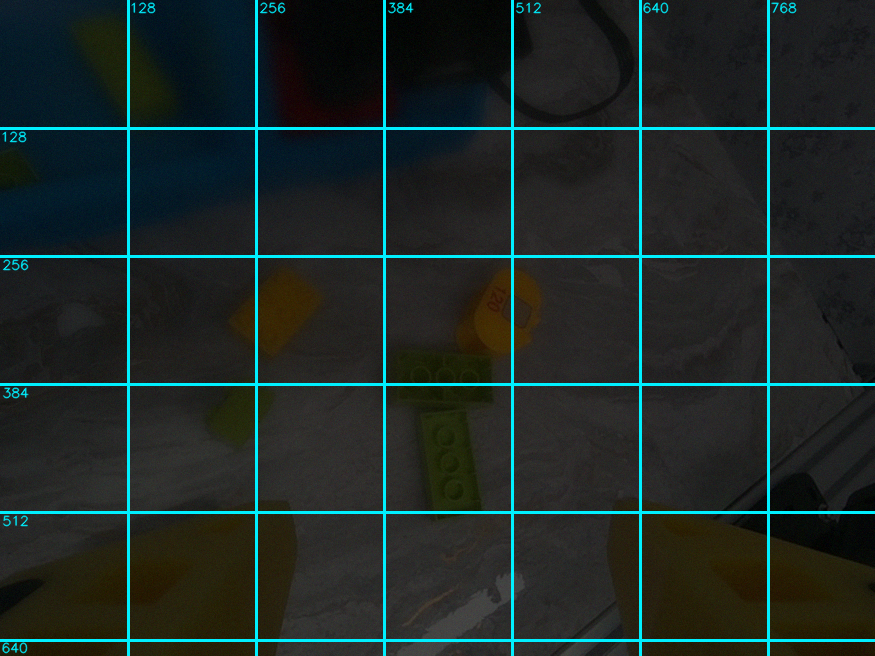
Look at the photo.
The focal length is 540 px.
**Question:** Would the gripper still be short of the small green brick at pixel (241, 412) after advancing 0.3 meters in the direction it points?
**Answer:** No.

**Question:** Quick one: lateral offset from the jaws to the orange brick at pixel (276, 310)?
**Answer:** Left: 0.100 meters.

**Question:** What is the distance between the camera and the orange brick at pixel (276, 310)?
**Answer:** 0.307 meters.

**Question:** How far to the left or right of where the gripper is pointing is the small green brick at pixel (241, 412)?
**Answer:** Left: 0.106 meters.

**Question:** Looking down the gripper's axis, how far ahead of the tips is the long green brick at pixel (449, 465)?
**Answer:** 0.193 meters.

